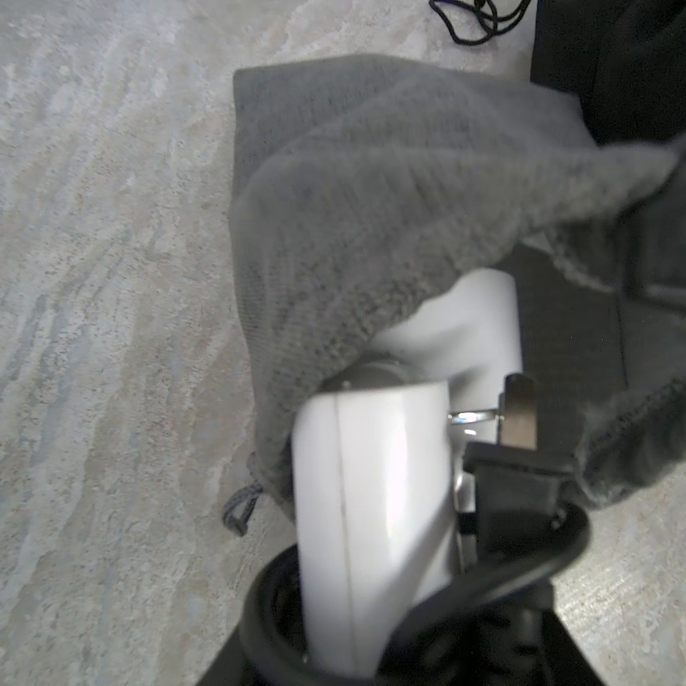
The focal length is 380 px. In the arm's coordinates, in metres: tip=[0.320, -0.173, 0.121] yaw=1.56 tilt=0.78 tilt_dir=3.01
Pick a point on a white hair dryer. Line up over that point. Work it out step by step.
White hair dryer: pixel (374, 492)
Going straight down, the gripper lands at: (398, 566)
Gap right in the picture ≈ -0.008 m
Gap up in the picture ≈ 0.018 m
Picture right, in the arm's axes = (cos(yaw), sin(yaw)) = (cos(1.56), sin(1.56)) = (0.011, 1.000)
Picture up, in the arm's axes = (-sin(yaw), cos(yaw)) = (-1.000, 0.011)
Move = gap right × picture right + gap up × picture up = -0.008 × (0.011, 1.000) + 0.018 × (-1.000, 0.011) = (-0.018, -0.008) m
Goal = tip + move = (0.320, -0.173) + (-0.018, -0.008) = (0.302, -0.181) m
Distance to move = √((-0.018)² + (-0.008)²) = 0.01970 m
Lined up to begin with (within 0.02 m)? 0.01970 < 0.02, so yes
